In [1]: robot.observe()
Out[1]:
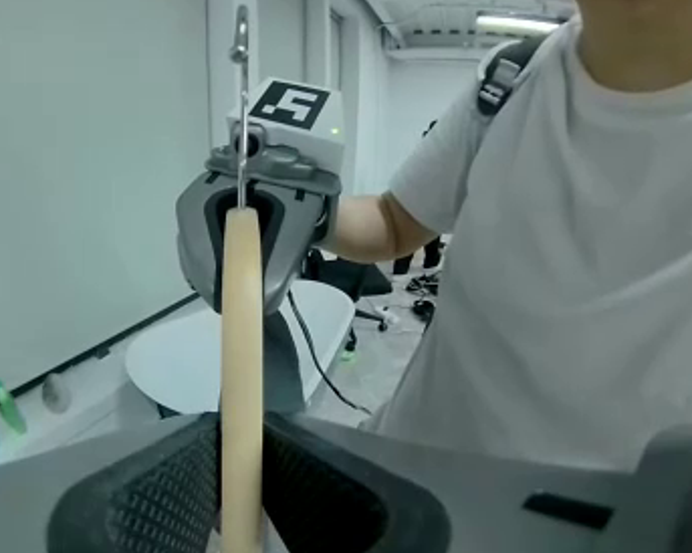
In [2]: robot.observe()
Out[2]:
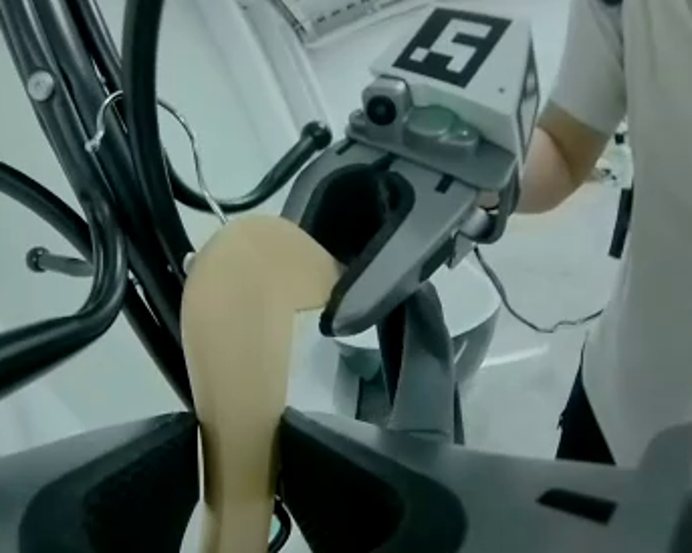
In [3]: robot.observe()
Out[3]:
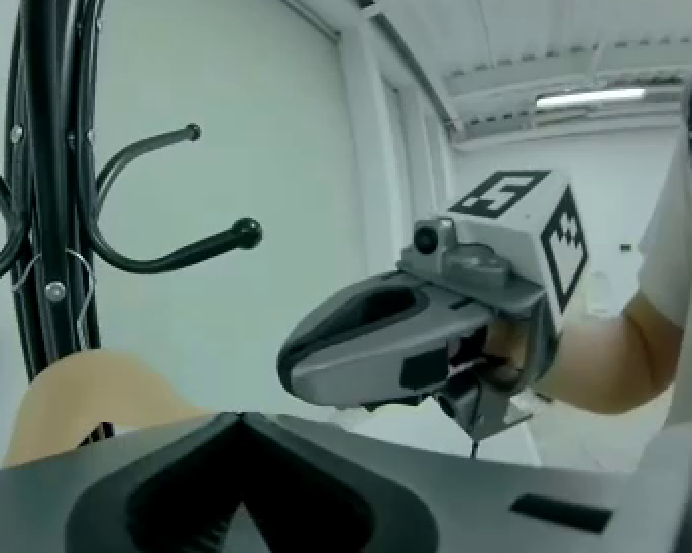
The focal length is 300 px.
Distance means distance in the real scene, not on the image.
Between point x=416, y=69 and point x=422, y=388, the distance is 3449 mm.
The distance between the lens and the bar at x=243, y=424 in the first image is 91 mm.
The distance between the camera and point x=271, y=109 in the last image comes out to 1113 mm.
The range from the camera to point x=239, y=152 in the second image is 1398 mm.
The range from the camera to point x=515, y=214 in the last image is 173 mm.
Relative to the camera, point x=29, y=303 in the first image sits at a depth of 680 mm.
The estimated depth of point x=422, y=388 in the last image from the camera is 146 mm.
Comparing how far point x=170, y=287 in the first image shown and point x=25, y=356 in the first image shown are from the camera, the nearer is point x=25, y=356 in the first image shown.
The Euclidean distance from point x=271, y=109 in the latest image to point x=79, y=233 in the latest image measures 1164 mm.
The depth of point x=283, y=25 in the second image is 3090 mm.
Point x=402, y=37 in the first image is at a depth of 4198 mm.
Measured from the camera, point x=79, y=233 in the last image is 147 mm away.
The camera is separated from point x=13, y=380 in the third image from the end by 631 mm.
